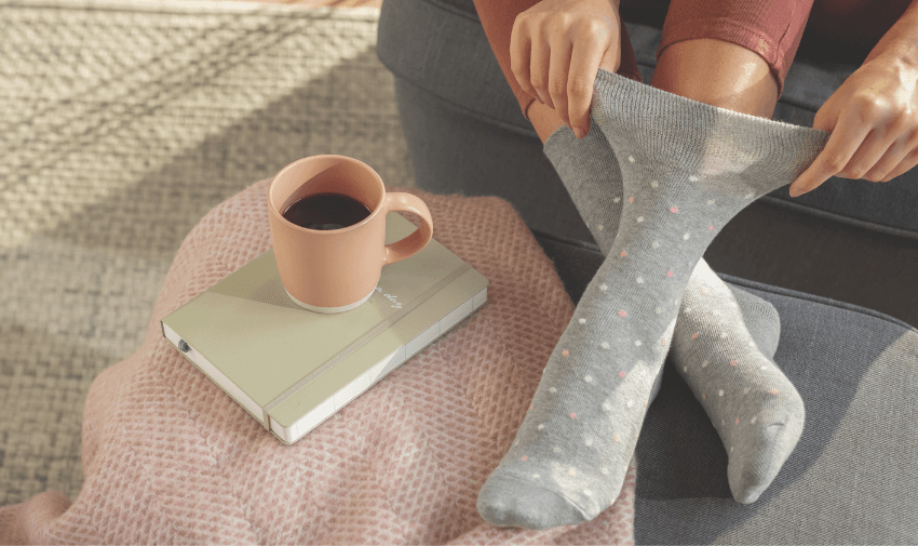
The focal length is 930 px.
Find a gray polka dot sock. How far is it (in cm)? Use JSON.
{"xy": [634, 292], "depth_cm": 66.9}
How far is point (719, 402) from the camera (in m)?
0.679
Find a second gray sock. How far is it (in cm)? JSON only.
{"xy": [702, 300], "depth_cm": 72.1}
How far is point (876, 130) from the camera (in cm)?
62.6
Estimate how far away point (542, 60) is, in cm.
67.7
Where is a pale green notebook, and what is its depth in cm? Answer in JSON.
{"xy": [319, 345], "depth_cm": 65.9}
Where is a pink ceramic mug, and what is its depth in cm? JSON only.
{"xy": [341, 249], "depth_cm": 61.9}
